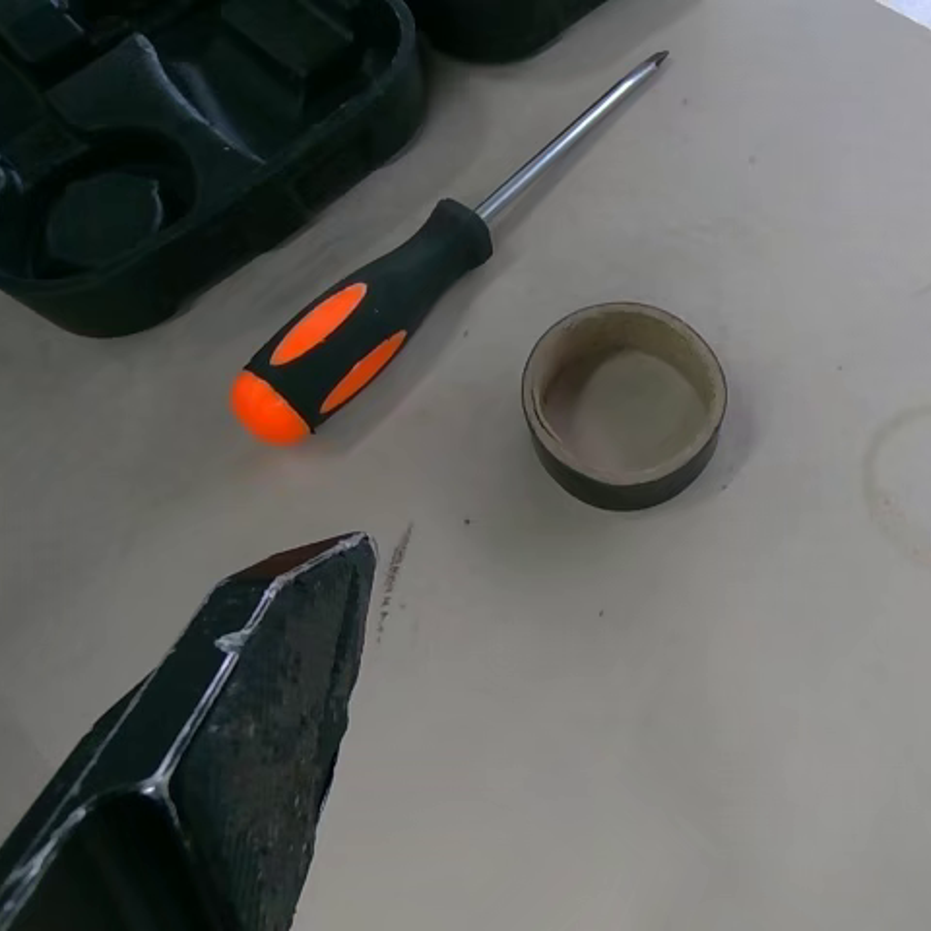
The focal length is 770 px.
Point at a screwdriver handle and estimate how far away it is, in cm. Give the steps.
Location: (342, 340)
Edges: (246, 427), (478, 218)
Size in the image = sqrt((478 - 246)**2 + (427 - 218)**2) = 312 px
Physical size ~ 8.6 cm
Distance = focal length * physical size / size in the image = 770 * 8.6 / 312 = 21.2 cm
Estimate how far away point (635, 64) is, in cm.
24.9
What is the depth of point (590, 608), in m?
0.18
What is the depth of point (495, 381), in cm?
21.0
